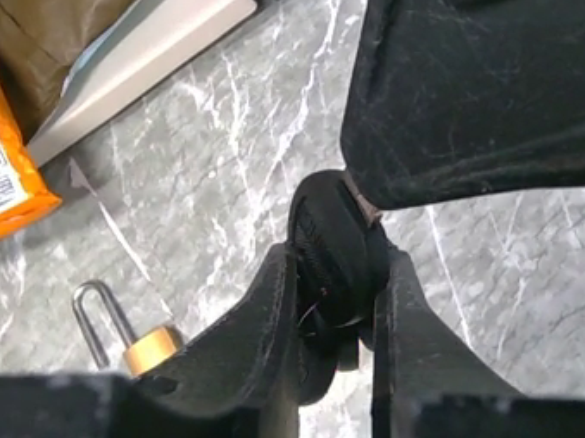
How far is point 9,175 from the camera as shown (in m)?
0.394

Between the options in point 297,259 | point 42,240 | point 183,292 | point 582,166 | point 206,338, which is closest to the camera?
point 582,166

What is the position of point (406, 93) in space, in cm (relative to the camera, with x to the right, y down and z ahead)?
(1.5, -1.6, 8.7)

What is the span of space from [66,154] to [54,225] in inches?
1.86

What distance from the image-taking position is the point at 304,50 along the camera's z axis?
1.415 feet

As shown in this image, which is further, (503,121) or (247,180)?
(247,180)

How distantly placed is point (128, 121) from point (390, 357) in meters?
0.395

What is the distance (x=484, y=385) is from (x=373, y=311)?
30 millimetres

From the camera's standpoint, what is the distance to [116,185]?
0.448m

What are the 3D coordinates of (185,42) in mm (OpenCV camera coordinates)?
(-65, -110, 424)

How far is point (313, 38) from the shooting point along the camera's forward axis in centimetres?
43.1

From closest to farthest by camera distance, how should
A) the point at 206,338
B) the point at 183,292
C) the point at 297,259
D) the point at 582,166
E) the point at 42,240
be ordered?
1. the point at 582,166
2. the point at 206,338
3. the point at 297,259
4. the point at 183,292
5. the point at 42,240

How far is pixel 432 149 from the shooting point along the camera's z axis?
0.087 metres

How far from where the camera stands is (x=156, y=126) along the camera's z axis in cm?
44.8

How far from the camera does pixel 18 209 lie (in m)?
0.396

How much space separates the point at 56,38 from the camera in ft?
1.353

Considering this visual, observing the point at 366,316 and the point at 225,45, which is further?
the point at 225,45

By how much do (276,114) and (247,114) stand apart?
0.019 metres

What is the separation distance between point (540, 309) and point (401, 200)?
297 mm

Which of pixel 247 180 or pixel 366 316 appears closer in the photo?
pixel 366 316

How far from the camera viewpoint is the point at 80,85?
0.431 meters

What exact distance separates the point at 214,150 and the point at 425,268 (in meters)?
0.152

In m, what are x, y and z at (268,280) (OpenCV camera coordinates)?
(-0.004, 0.011, 0.120)
